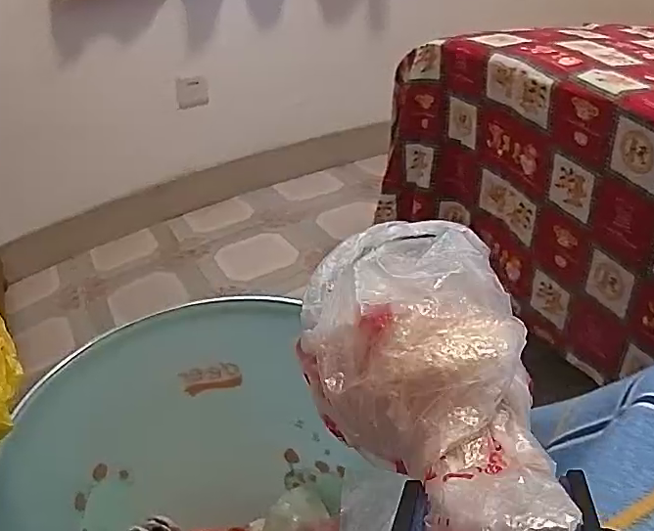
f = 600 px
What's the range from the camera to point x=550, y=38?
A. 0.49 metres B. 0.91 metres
B

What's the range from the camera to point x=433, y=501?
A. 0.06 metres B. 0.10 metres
B

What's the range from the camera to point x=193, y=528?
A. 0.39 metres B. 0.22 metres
A

